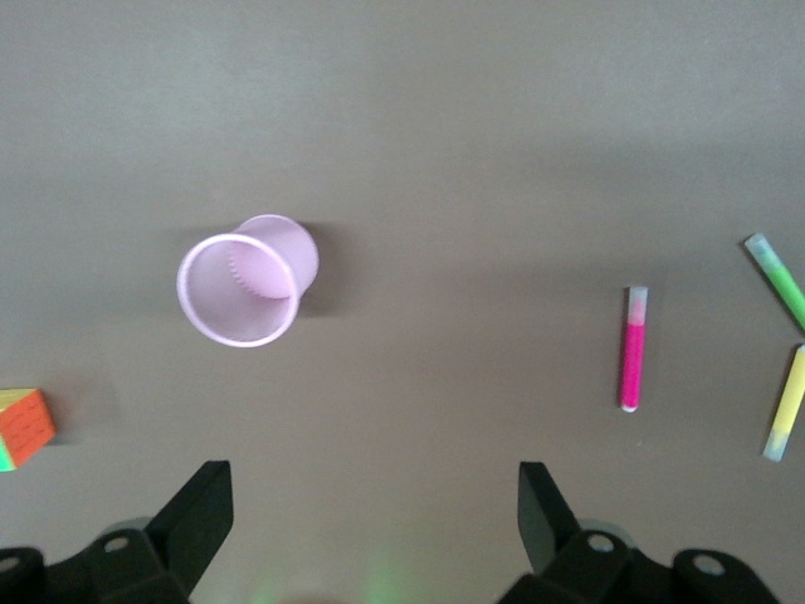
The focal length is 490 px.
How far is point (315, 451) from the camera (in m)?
0.534
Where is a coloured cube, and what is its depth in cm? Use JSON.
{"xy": [24, 428], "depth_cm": 49.5}
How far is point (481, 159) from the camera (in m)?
0.420
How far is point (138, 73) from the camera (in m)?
0.402
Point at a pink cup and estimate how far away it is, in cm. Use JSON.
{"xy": [242, 287], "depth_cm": 45.3}
